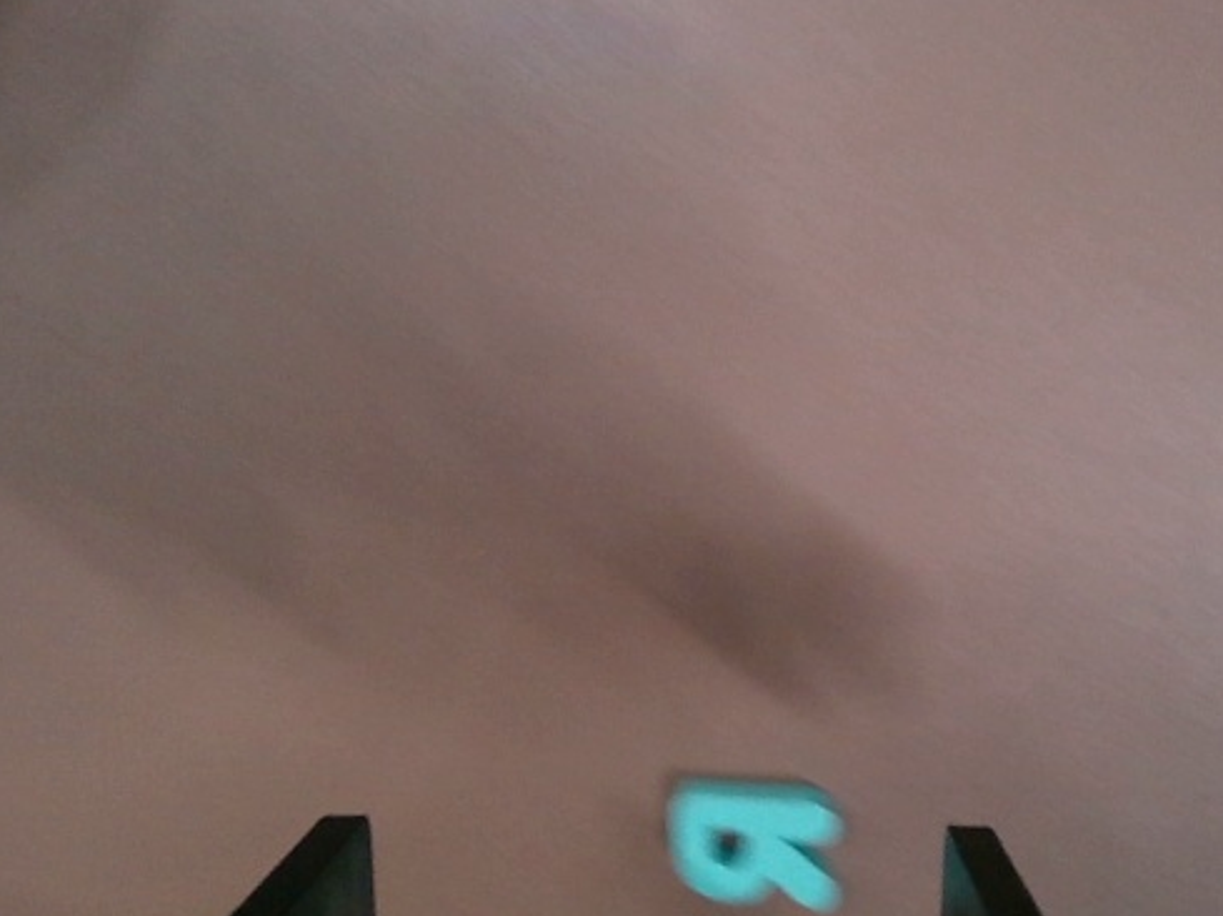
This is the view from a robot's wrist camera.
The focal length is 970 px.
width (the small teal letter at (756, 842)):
0.034 m.
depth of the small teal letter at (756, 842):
0.212 m.
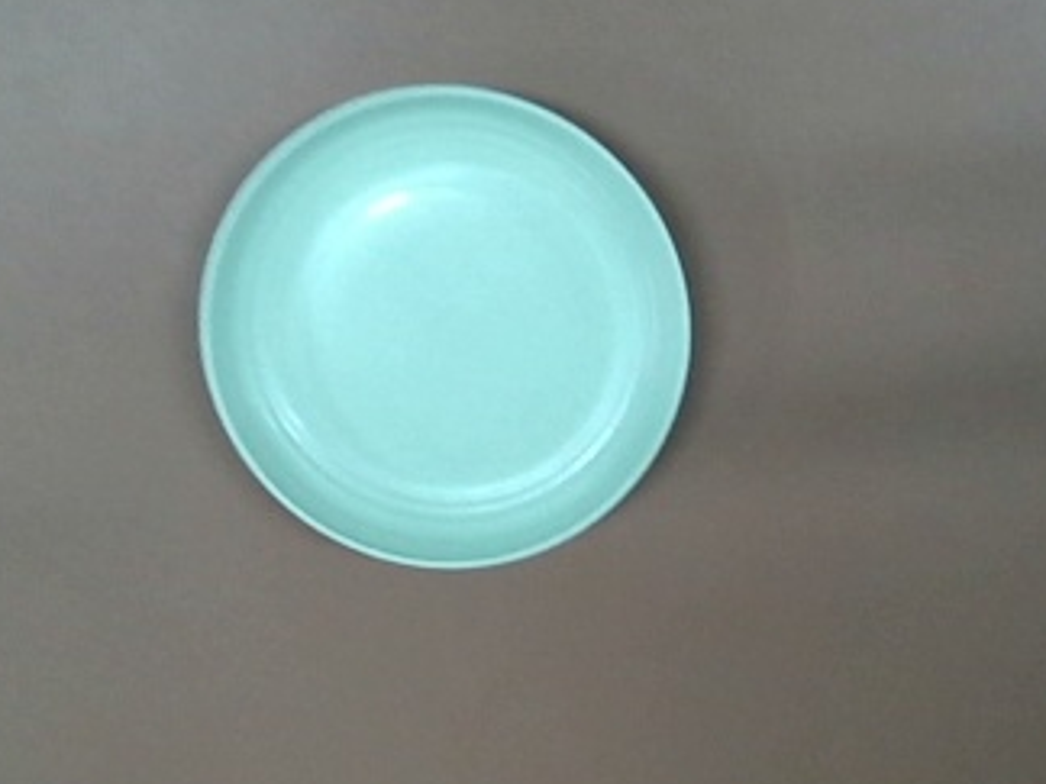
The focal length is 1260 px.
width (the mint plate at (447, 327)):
0.200 m.
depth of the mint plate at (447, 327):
0.531 m.
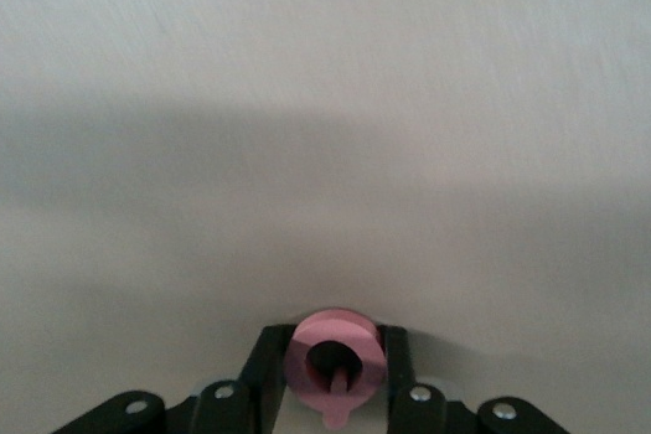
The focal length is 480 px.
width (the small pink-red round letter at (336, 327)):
0.032 m.
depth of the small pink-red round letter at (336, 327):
0.145 m.
